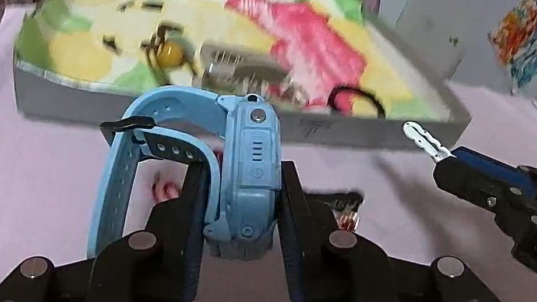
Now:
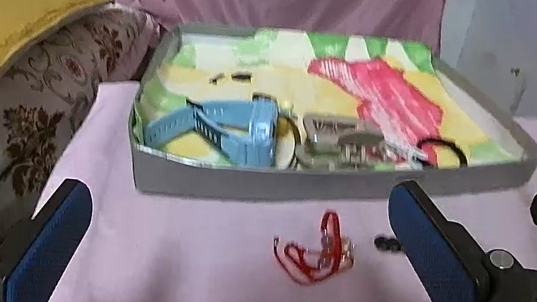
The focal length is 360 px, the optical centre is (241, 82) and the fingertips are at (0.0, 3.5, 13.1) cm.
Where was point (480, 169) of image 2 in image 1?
[400, 123]
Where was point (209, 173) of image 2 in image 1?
[87, 96]
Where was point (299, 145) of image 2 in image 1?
[196, 76]
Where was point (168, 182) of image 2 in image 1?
[47, 104]
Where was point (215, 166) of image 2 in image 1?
[93, 88]
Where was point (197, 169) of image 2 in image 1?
[73, 91]
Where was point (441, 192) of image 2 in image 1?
[349, 143]
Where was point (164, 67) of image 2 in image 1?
out of view
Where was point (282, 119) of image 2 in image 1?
[175, 46]
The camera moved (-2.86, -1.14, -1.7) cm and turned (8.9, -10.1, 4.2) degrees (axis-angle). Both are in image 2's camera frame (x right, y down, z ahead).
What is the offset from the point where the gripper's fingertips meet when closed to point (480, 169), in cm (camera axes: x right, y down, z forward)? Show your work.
Match in image 1: (400, 123)
Lens distortion: too large to triangulate
Depth by eye: about 22.0 cm
Right of the camera: about 18.0 cm
Down from the camera: about 6.5 cm
Offset = (right, down, depth) - fingertips = (18.0, 6.5, 22.0) - (0.0, 3.5, 13.1) = (18.0, 3.0, 8.9) cm
Between the fingers? no
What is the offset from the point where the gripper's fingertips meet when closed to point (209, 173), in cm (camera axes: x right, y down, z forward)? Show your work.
Match in image 1: (87, 96)
Lens distortion: too large to triangulate
Depth by eye: about 20.5 cm
Right of the camera: about -1.8 cm
Down from the camera: about 5.4 cm
Offset = (right, down, depth) - fingertips = (-1.8, 5.4, 20.5) - (0.0, 3.5, 13.1) = (-1.8, 1.9, 7.4) cm
Between the fingers? no
